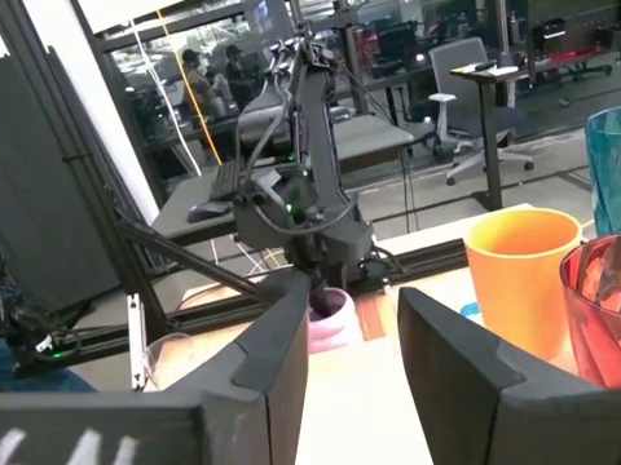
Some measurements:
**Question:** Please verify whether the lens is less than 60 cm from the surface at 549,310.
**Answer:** Yes

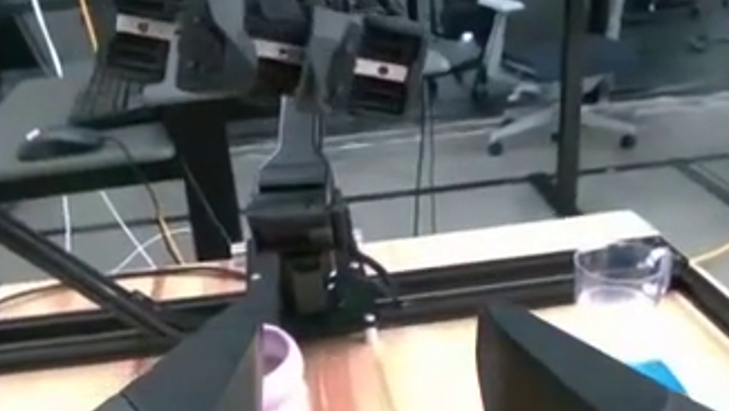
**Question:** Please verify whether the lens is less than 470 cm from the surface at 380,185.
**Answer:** Yes

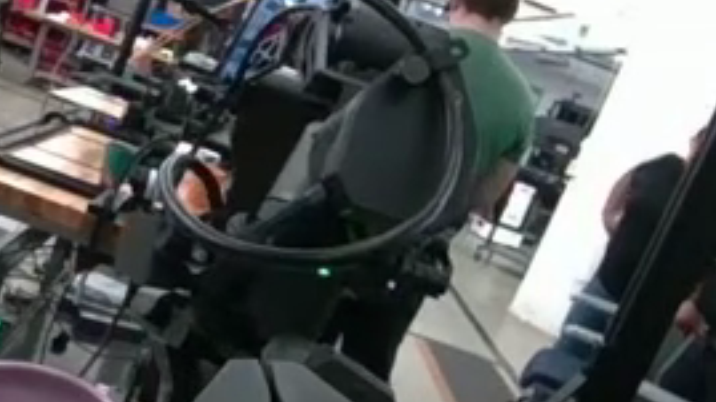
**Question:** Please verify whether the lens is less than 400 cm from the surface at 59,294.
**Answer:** Yes

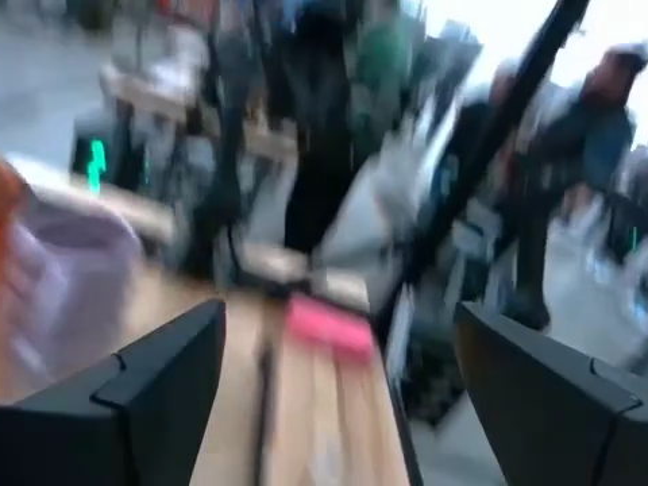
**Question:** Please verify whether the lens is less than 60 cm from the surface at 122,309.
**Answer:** Yes

